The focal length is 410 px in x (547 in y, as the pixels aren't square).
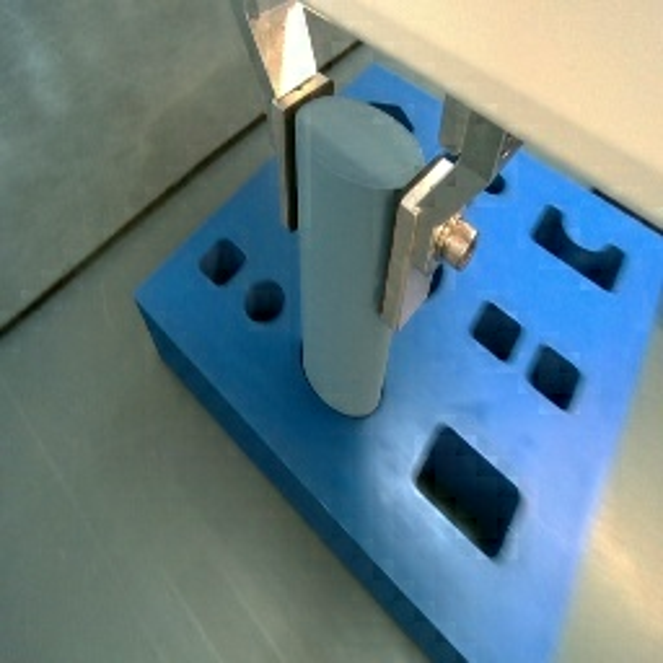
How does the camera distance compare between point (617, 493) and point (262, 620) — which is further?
point (617, 493)

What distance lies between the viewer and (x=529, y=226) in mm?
246

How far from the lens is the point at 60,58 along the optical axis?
10.45 inches

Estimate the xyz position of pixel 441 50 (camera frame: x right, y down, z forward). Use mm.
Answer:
(21, -38, 72)

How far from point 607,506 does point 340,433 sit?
6.30 inches

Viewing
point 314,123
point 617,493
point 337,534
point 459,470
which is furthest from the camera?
point 617,493

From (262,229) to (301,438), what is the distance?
0.338 feet

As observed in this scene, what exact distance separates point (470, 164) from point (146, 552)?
20.4 centimetres

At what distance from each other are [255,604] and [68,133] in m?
0.257

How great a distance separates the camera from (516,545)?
0.168 m

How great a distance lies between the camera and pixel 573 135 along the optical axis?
64 millimetres

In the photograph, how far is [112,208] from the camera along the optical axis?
0.968 feet

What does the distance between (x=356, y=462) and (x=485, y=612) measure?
0.067 meters

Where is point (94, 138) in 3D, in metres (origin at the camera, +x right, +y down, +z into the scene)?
(-0.161, -0.104, 0.283)

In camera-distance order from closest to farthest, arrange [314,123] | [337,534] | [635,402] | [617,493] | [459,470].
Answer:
[314,123], [337,534], [459,470], [617,493], [635,402]

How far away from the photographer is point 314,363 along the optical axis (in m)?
0.179

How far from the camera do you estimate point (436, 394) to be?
197 mm

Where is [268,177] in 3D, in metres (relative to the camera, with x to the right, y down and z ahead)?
(-0.036, -0.076, 0.262)

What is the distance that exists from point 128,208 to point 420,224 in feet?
0.851

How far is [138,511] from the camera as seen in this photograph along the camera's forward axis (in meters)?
0.218

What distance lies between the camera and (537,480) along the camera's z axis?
18.0 centimetres

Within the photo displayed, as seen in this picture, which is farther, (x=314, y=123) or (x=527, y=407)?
(x=527, y=407)

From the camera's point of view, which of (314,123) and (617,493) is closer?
(314,123)
